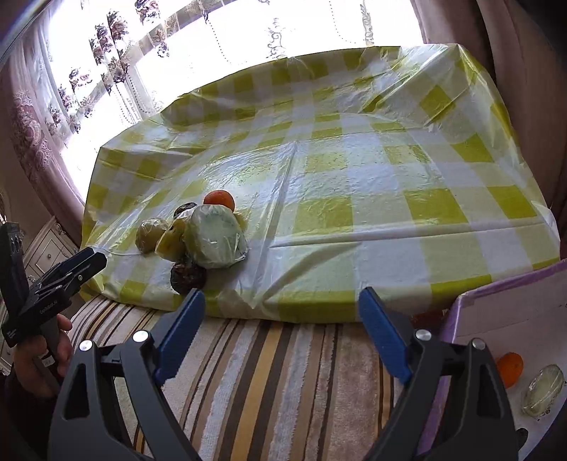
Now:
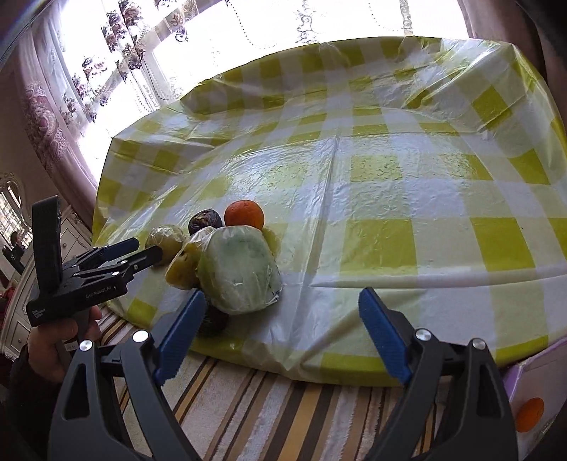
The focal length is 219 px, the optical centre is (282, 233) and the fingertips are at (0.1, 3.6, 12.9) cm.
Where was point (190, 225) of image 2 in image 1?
[175, 215]
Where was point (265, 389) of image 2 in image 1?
[237, 332]
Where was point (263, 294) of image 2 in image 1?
[232, 252]
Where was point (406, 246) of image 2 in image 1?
[345, 214]
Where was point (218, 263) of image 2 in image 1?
[199, 227]
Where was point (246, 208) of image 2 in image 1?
[220, 195]
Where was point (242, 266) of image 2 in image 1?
[217, 231]
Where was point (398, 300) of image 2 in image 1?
[337, 251]
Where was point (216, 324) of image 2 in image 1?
[197, 281]
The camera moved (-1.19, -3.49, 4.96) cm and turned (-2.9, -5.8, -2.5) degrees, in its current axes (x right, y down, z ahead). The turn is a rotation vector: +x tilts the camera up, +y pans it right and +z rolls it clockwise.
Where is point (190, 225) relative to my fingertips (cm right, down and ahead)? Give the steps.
Match in image 1: (175, 215)
Lens distortion: too large to triangulate
Estimated depth ≈ 22.6 cm
Right of the camera ≈ -10.2 cm
Down from the camera ≈ -0.9 cm
From the fingertips = (right, down, depth) - fingertips = (-10.2, -0.9, 22.6) - (0.1, 3.6, 12.9) = (-10.3, -4.5, 9.7) cm
Between the fingers? no
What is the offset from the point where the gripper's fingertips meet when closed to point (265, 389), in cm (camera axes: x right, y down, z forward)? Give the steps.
Match in image 1: (237, 332)
Lens distortion: too large to triangulate
Estimated depth ≈ 12.1 cm
Right of the camera ≈ -1.2 cm
Down from the camera ≈ 10.7 cm
From the fingertips = (right, down, depth) - fingertips = (-1.2, 10.7, 12.1) - (0.1, 3.6, 12.9) = (-1.3, 7.1, -0.8) cm
Between the fingers? no
